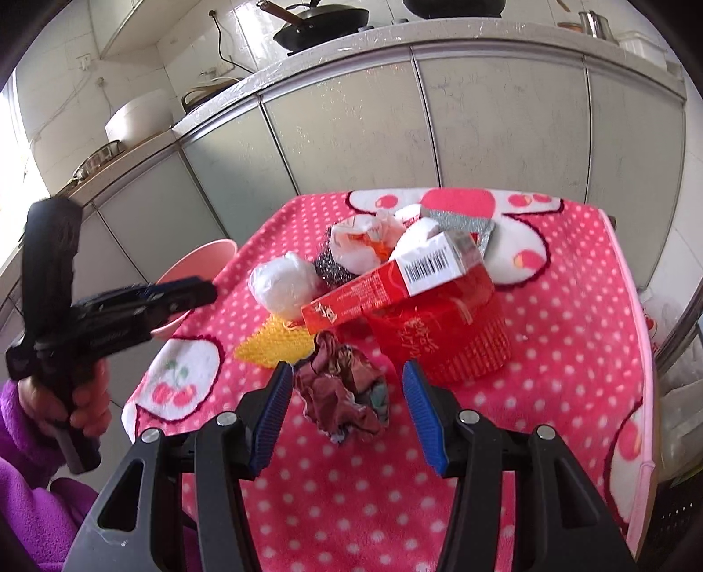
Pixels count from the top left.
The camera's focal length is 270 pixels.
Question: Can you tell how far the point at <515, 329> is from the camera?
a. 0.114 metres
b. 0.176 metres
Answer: b

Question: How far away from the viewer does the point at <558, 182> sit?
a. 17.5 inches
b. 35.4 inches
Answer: a

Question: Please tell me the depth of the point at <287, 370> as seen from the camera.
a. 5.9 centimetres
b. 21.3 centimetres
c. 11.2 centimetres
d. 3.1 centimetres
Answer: c

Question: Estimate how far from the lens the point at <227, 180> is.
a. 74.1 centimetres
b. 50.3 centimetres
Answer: a

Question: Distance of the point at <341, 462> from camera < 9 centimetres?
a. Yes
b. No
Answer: b

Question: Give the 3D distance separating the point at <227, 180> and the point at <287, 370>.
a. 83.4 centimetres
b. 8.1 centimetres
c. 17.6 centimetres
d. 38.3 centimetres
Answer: a

